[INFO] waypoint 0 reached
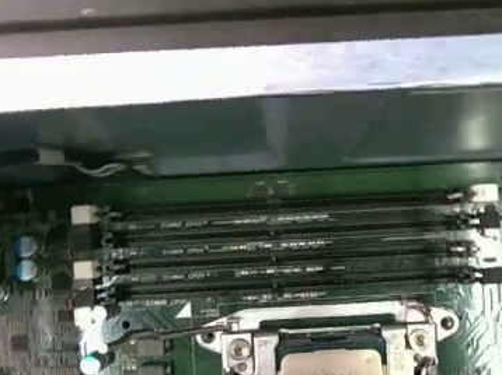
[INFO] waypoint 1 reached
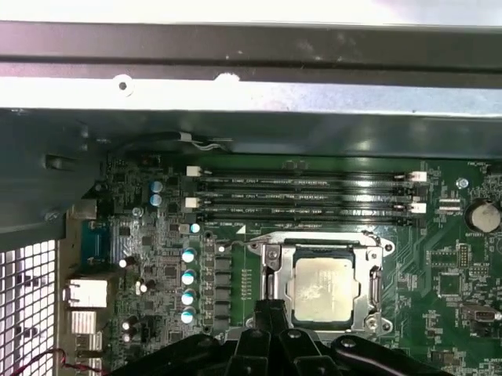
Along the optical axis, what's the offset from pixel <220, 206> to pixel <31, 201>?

-87 millimeters

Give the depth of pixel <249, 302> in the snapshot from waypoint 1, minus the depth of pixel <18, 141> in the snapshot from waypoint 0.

54 millimeters

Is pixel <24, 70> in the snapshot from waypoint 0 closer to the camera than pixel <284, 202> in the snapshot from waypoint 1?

yes

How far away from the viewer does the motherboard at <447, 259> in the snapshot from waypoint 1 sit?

220 millimeters

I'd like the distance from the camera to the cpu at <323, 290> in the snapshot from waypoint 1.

211 millimeters

